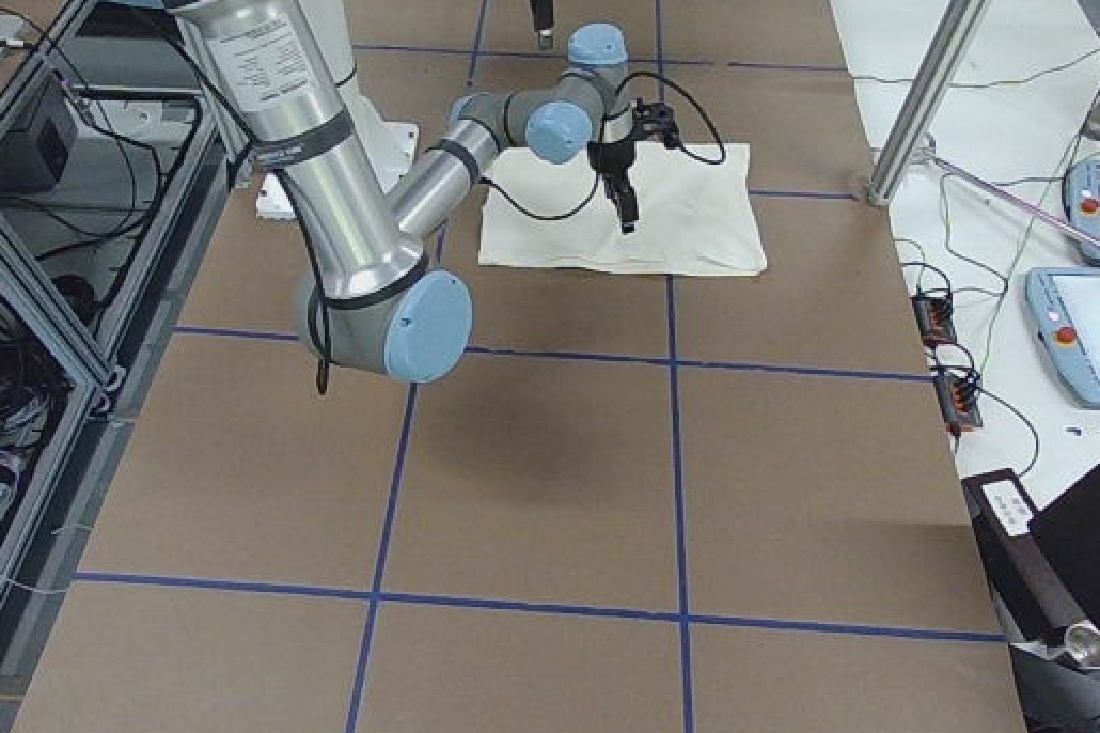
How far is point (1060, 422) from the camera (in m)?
1.295
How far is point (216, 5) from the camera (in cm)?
60.4
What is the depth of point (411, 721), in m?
0.935
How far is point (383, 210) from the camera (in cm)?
75.4
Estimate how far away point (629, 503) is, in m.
1.096
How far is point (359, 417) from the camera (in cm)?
117.8
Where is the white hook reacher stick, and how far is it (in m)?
(930, 150), 1.674 m
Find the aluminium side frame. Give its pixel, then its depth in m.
(16, 295), 1.778 m
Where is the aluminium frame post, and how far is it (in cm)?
(968, 20), 113.2 cm
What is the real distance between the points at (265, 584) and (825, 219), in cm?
110.7
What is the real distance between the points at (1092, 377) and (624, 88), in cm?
92.0
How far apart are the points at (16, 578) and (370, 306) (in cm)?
155.4
